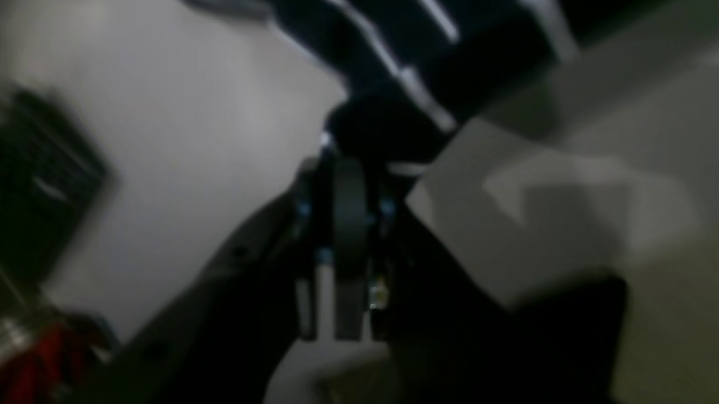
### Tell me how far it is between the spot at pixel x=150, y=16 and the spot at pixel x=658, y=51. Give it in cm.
29.5

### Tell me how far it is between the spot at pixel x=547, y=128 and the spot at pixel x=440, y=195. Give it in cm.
6.7

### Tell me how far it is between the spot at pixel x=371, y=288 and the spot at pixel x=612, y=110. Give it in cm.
15.1

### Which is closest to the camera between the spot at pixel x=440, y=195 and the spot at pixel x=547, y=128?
spot at pixel x=547, y=128

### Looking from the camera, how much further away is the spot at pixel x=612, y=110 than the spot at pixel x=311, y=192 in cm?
8.9

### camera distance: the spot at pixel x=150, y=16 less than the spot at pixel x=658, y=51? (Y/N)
N.

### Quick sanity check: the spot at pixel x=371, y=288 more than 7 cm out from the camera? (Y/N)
Y.

